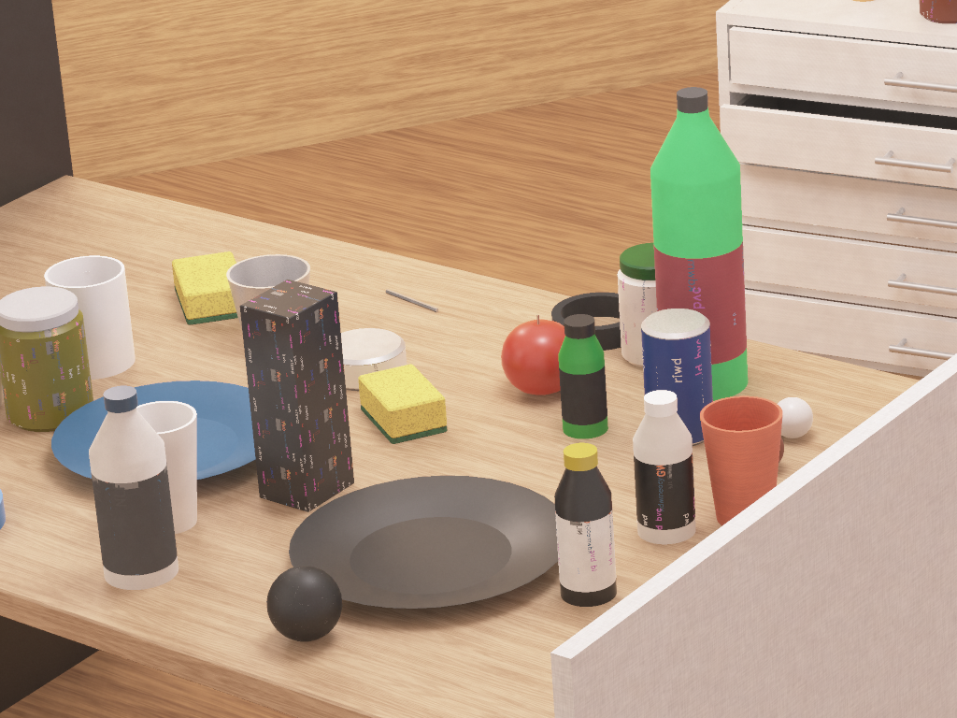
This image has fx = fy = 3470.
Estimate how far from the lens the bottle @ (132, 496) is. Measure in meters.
3.13
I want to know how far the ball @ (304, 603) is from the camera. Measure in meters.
3.02
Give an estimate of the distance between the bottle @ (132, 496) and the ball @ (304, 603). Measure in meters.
0.21
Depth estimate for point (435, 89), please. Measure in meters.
5.94
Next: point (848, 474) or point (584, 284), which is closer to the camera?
point (848, 474)
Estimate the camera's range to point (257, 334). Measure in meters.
3.24
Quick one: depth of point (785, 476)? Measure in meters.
3.29
